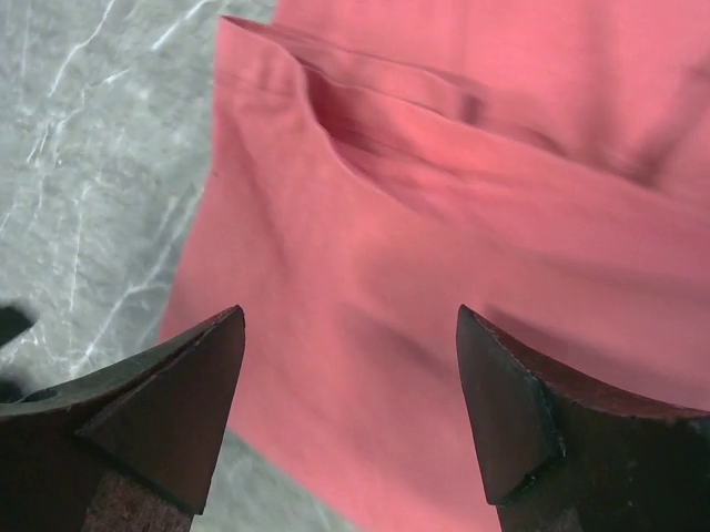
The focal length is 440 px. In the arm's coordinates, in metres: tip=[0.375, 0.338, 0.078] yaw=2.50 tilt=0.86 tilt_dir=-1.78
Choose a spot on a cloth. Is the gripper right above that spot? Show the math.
Cloth: pixel (423, 157)
Spot straight below the gripper: (402, 293)
Gap right in the picture ≈ 0.011 m
Gap up in the picture ≈ 0.058 m
Picture right, in the arm's axes = (cos(yaw), sin(yaw)) = (cos(2.50), sin(2.50)) = (-0.801, 0.598)
Picture up, in the arm's axes = (-sin(yaw), cos(yaw)) = (-0.598, -0.801)
Move = gap right × picture right + gap up × picture up = 0.011 × (-0.801, 0.598) + 0.058 × (-0.598, -0.801) = (-0.043, -0.040) m
Target = tip + move = (0.375, 0.338) + (-0.043, -0.040) = (0.332, 0.298) m
Distance to move = √((-0.043)² + (-0.040)²) = 0.059 m
Lined up (within 0.02 m)? 0.059 ≥ 0.02, so no
